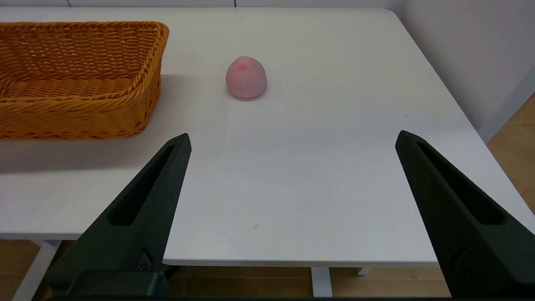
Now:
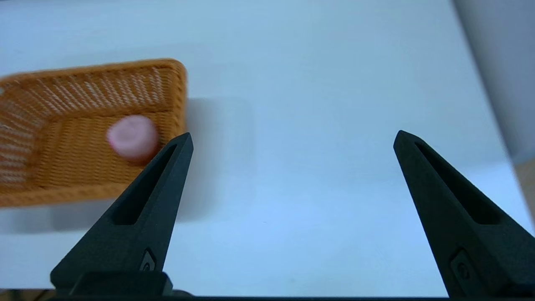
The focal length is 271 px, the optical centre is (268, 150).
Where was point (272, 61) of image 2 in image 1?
[253, 54]
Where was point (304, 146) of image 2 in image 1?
[277, 112]
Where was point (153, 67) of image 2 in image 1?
[139, 26]
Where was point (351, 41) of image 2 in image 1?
[326, 45]
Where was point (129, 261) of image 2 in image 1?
on the gripper
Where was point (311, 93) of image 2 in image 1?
[286, 76]
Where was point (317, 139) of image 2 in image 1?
[290, 108]
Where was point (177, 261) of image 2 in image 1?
hidden
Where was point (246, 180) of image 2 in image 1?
[213, 136]
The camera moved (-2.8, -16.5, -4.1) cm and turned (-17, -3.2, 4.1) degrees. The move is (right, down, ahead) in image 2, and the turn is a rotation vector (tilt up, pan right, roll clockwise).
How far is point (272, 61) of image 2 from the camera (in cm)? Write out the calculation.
Same point in image 1: (253, 54)
Lens distortion: small
Corrected for the turn = (253, 54) rotated by (17, 3.2, -4.1) degrees = (256, -49)
Disparity in y = -49 − 61 = -110 px
Pixels from centre = -49 − 150 = -199 px
Depth = (focal length × move down − pixels from centre × move ahead) / disparity = (271 × (-16.5) − (-199) × (-4.1)) / (-110) = (-4471.5 − 815.9) / (-110) = -5287.4 / (-110) = 48.1 cm
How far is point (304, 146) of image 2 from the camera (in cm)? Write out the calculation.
Same point in image 1: (277, 112)
Lens distortion: small
Corrected for the turn = (277, 112) rotated by (17, 3.2, -4.1) degrees = (288, 22)
Disparity in y = 22 − 146 = -124 px
Pixels from centre = 22 − 150 = -128 px
Depth = (focal length × move down − pixels from centre × move ahead) / disparity = (271 × (-16.5) − (-128) × (-4.1)) / (-124) = (-4471.5 − 524.8) / (-124) = -4996.3 / (-124) = 40.3 cm
